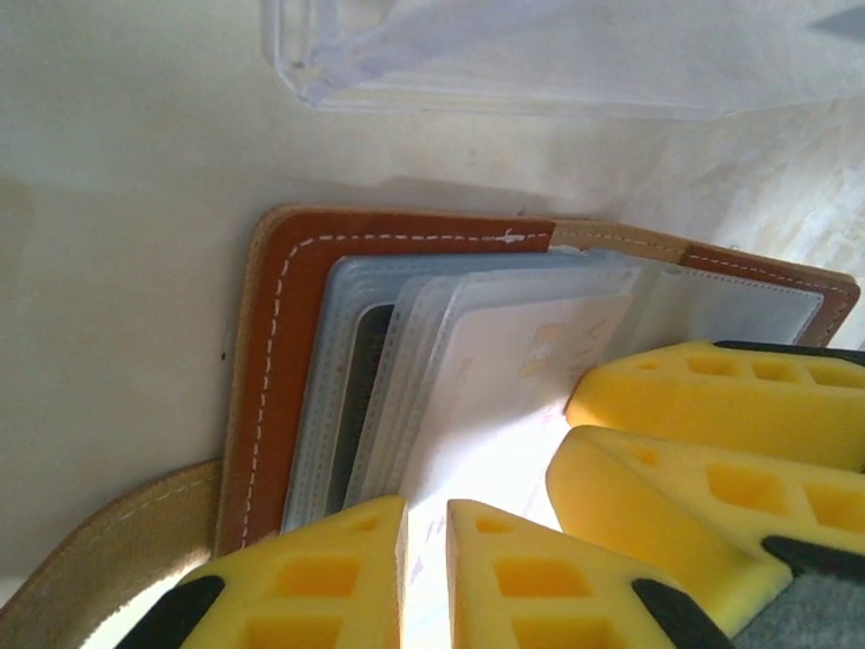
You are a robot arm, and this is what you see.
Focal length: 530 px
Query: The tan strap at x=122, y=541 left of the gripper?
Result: Yes
